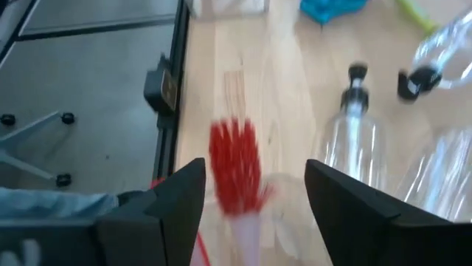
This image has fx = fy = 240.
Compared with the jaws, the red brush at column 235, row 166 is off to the left.
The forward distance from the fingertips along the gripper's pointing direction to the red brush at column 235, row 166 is 30 millimeters.
